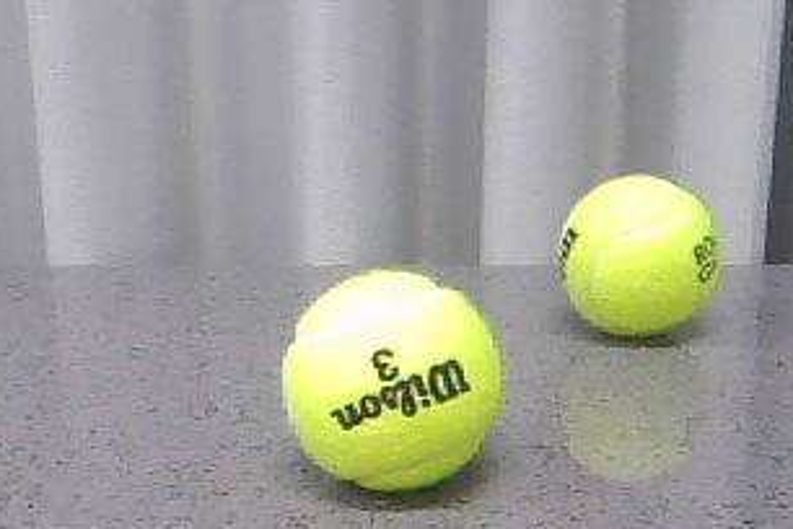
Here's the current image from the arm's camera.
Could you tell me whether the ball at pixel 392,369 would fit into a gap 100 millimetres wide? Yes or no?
yes
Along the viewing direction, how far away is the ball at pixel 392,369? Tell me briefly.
The range from the camera to the ball at pixel 392,369 is 365 millimetres.
